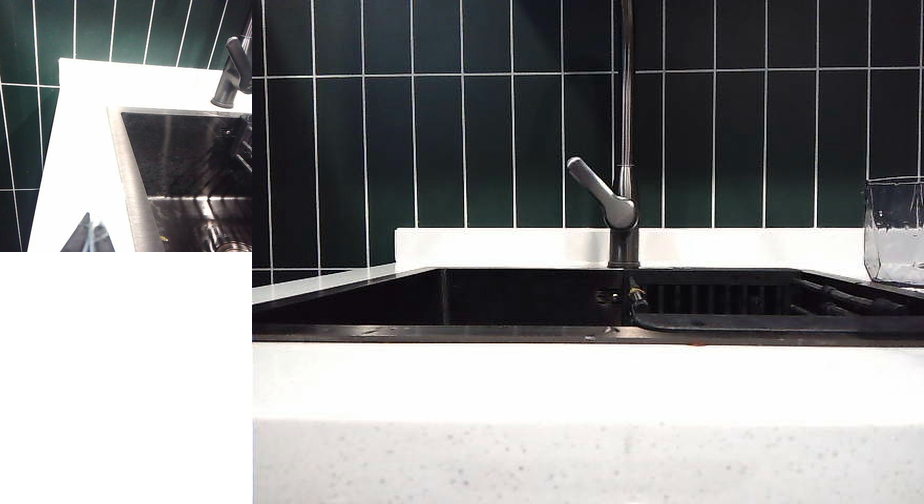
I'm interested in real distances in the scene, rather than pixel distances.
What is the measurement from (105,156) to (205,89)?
368 millimetres

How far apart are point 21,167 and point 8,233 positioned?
0.820 ft

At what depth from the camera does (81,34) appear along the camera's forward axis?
492 mm

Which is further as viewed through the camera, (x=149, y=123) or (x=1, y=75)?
(x=1, y=75)

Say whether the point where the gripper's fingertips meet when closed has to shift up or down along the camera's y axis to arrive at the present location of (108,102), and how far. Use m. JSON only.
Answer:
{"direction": "up", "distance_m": 0.085}

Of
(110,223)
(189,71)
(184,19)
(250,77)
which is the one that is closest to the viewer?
(110,223)

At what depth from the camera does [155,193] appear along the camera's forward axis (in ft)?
1.732

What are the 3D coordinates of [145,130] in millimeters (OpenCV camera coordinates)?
(37, 9, 451)

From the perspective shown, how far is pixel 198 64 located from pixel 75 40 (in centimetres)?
28.3

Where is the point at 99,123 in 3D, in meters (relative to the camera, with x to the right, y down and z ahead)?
(-0.042, -0.004, 0.380)

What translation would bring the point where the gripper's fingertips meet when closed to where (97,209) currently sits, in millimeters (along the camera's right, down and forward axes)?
(-14, 40, 130)

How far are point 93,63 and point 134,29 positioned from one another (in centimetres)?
11.1

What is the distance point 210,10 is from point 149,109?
256mm

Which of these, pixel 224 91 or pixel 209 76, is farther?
pixel 209 76

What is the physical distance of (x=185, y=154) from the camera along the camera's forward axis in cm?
49.1

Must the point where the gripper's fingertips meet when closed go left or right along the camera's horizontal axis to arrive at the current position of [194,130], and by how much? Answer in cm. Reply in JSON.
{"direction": "right", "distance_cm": 14.7}

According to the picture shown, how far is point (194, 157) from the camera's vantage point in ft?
1.634

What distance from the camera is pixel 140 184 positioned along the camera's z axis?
0.857ft

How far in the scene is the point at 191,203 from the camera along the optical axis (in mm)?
538

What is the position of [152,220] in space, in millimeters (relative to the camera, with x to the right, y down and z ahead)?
(24, 86, 218)

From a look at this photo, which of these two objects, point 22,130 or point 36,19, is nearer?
point 36,19

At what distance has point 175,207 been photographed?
522 millimetres

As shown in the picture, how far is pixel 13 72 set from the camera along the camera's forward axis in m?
0.501

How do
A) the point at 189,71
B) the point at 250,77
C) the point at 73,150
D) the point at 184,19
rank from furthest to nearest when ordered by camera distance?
the point at 189,71 → the point at 184,19 → the point at 250,77 → the point at 73,150

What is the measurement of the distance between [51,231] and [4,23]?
1.401 ft

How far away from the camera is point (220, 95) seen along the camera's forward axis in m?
0.511

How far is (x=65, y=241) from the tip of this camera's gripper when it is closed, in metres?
0.115
